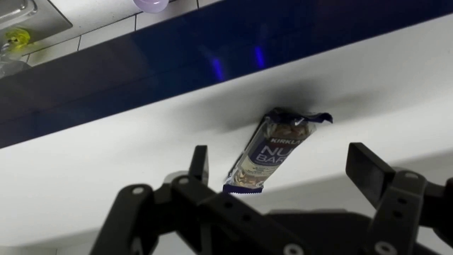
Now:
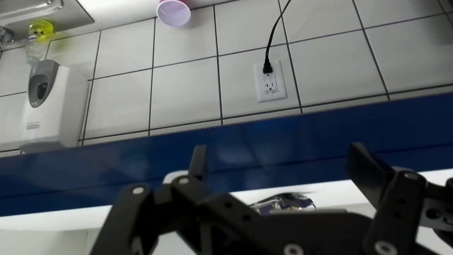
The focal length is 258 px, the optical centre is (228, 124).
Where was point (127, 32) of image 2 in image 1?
[107, 32]
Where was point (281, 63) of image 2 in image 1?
hidden
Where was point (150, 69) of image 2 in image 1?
hidden
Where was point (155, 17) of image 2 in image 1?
[135, 14]
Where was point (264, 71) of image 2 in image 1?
hidden
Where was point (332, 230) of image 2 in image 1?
on the gripper
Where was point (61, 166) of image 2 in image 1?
out of view
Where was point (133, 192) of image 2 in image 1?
on the gripper
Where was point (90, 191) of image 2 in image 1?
out of view
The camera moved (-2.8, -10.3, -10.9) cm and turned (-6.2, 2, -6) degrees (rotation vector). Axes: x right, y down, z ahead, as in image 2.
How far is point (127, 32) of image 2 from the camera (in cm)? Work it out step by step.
Same point in image 1: (107, 32)
Lens distortion: small
Without the rotation = (107, 32) rotated by (6.2, -2, 6) degrees = (102, -17)
Parallax in y = -17 - 32 = -49 px
Pixels from centre = -17 - 124 = -141 px
Depth = (focal length × move down - pixels from centre × move ahead) / parallax = (258 × (-10.3) - (-141) × (-10.9)) / (-49) = (-2657.4 - 1536.9) / (-49) = -4194.3 / (-49) = 85.6 cm
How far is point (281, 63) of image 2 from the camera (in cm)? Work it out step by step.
Same point in image 1: hidden, so can't triangulate
Estimated depth ≈ 70.6 cm
